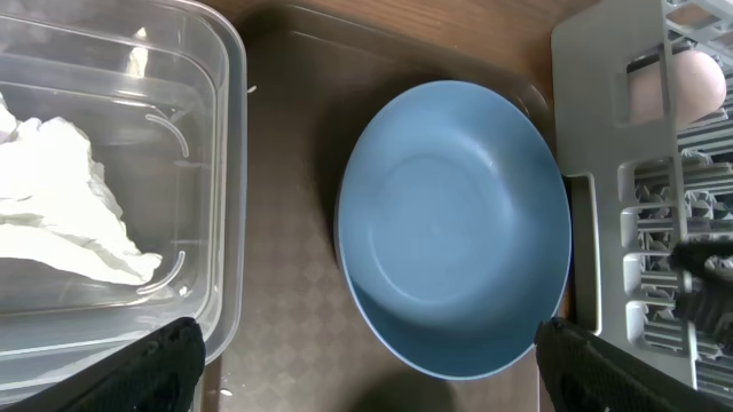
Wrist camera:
Next target the pink cup @ <683, 84>: what gripper-frame move gets the fingertips there? Give it in centimetres. Roughly is fine.
right by 26, up by 3, forward by 25
Relative to the hand, does the large round blue plate @ <458, 229> fall on the left or right?
right
How deep is the grey dishwasher rack @ <596, 229> relative to the fingertips, in the gripper's pointing direction? Give it in centimetres. Roughly is fine. Number only.
22
How far in front of the end effector tip, along its axis, is the large round blue plate @ <458, 229>? Give it in centimetres. Roughly is fine. Number only.
19
What is the lateral distance, with direction, from the gripper tips to the grey dishwasher rack @ <596, 229>? Give it in centimetres. Roughly is fine.
right by 21
